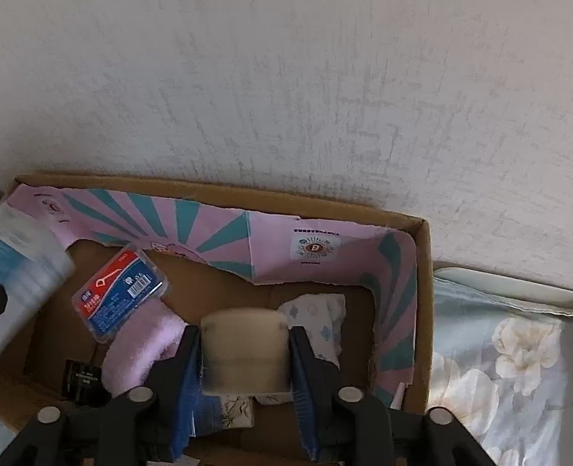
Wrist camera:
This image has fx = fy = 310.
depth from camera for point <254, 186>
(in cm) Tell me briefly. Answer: The depth of point <254, 186> is 19.3 centimeters.
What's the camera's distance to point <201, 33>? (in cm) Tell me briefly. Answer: Measured from the camera, point <201, 33> is 10.8 centimeters away.
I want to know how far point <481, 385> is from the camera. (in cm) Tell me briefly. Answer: The depth of point <481, 385> is 19.9 centimeters.
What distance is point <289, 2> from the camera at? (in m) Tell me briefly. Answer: The camera sees point <289, 2> at a depth of 0.092 meters.
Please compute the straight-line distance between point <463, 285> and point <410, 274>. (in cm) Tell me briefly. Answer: Measured point to point, point <463, 285> and point <410, 274> are 10.8 centimeters apart.
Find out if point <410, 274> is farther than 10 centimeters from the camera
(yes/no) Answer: Yes
